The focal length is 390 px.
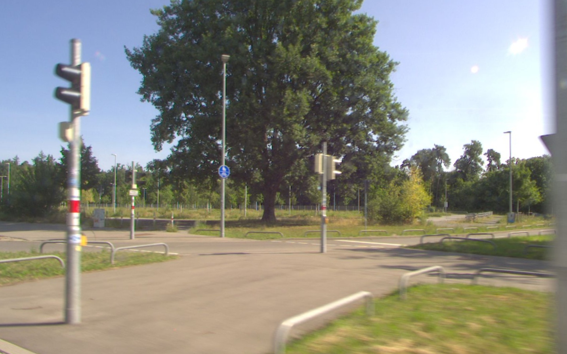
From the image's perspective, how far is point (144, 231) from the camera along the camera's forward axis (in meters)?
22.1

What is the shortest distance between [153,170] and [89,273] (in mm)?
26968

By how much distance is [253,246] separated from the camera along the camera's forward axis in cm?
1509

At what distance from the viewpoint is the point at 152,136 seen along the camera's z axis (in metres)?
32.6

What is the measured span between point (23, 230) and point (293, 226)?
51.2 ft

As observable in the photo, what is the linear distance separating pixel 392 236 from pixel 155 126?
21.2 meters

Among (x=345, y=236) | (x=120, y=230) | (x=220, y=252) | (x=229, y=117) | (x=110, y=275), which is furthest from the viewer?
(x=229, y=117)

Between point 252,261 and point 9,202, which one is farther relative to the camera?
point 9,202

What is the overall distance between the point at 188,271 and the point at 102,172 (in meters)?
28.2

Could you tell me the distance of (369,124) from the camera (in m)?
28.1

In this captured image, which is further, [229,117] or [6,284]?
[229,117]

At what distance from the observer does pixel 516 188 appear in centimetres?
4094

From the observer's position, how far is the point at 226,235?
2004cm

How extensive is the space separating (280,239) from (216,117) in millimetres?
10101

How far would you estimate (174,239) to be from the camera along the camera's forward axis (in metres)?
18.1

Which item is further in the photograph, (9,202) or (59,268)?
(9,202)

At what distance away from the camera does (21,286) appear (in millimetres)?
7473

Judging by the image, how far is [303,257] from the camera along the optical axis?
37.0 feet

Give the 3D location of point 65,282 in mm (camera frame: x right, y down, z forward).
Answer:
(-4132, 1951, 7713)

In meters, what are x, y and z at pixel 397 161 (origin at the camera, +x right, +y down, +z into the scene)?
(8.69, -1.15, 29.15)

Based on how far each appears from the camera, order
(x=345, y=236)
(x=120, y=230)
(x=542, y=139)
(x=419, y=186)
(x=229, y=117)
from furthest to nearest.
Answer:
(x=419, y=186), (x=229, y=117), (x=120, y=230), (x=345, y=236), (x=542, y=139)

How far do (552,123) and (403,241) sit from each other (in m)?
16.0

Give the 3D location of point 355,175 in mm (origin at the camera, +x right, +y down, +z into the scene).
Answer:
(5447, -104, 28978)
